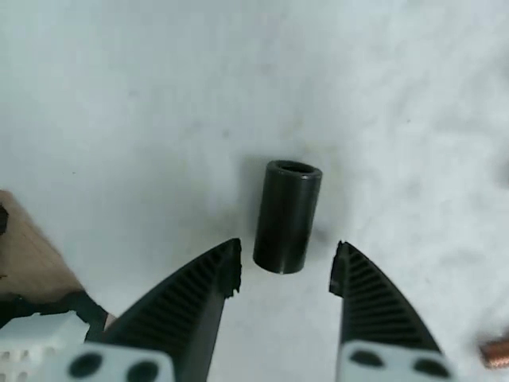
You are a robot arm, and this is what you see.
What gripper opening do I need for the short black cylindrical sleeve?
1.7 centimeters
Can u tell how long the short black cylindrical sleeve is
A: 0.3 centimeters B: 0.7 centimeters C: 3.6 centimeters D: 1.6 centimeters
C
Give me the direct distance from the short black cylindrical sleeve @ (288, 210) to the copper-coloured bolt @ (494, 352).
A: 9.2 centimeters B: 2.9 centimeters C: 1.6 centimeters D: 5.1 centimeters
A
